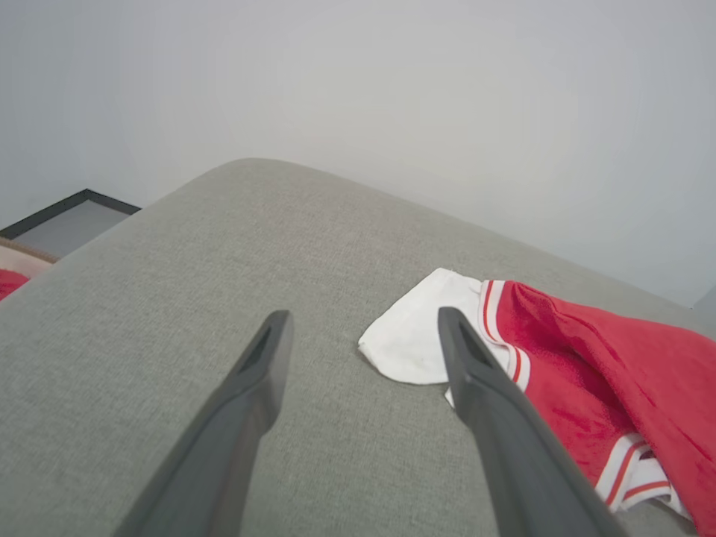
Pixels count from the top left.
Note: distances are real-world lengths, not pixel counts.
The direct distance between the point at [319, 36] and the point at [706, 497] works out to 72.1 centimeters.
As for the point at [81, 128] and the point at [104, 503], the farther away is the point at [81, 128].
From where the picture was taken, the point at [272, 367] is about 8.7 centimeters away.
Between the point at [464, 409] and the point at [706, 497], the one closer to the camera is the point at [464, 409].
